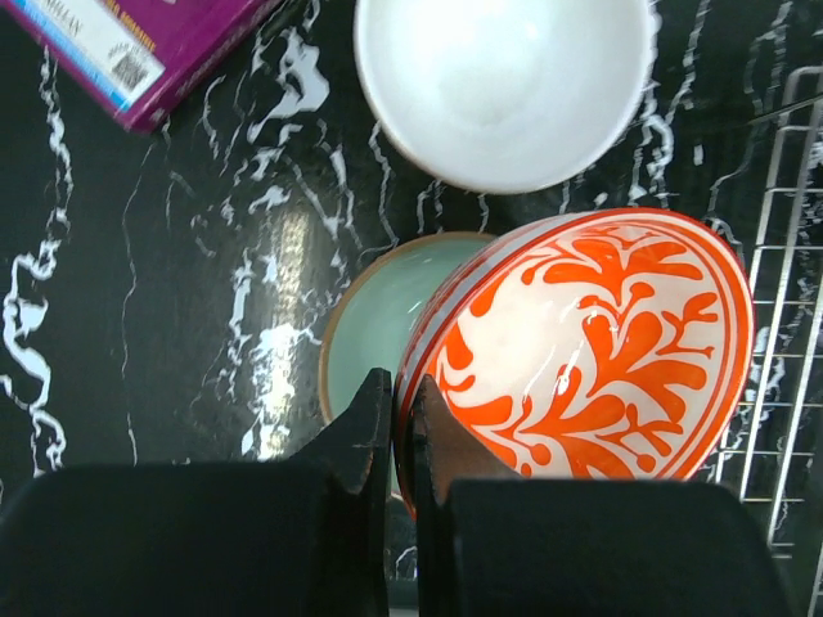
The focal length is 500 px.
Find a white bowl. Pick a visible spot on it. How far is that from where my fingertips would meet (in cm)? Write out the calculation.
Where the fingertips would meet: pixel (406, 378), depth ≈ 14.9 cm
White bowl: pixel (504, 95), depth ≈ 19.5 cm
Forward = object depth − fingertip depth = 19.5 − 14.9 = 4.6 cm
Right of the fingertips ≈ 3.8 cm
Down from the fingertips ≈ -10.4 cm
Distance = √(forward² + right² + down²) = √(4.6² + 3.8² + (-10.4)²) = 12.0 cm
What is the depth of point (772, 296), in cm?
29.8
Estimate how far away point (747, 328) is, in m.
0.144
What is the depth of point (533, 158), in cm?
20.0
